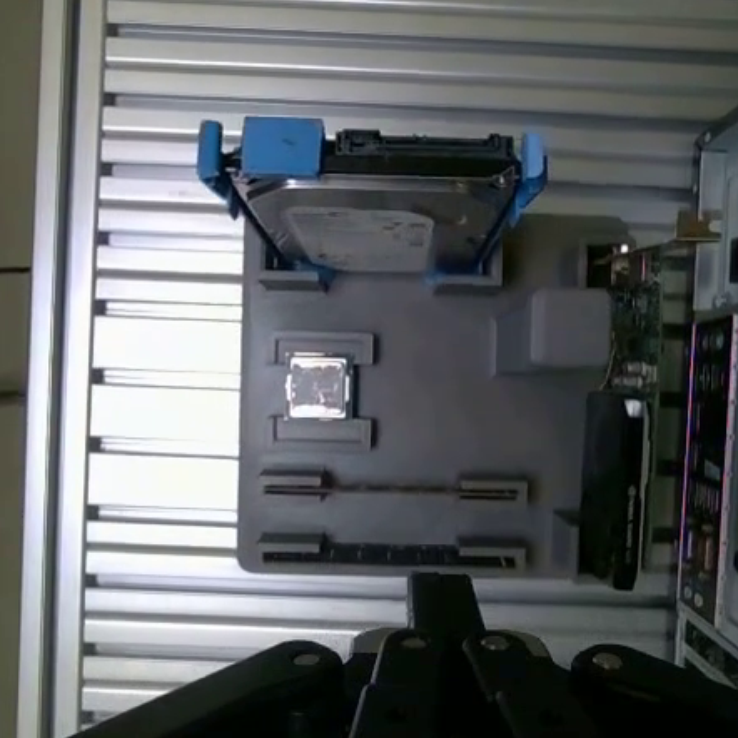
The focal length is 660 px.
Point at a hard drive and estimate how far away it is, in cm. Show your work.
Location: (361, 201)
Opposite edges: (213, 189), (519, 210)
Size in the image = sqrt((519 - 213)**2 + (210 - 189)**2) = 307 px
Real size ~ 11.3 cm
Depth = focal length * real size / size in the image = 660 * 11.3 / 307 = 24.3 cm
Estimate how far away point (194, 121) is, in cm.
37.5
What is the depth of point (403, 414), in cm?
37.2
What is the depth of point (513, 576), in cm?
37.6
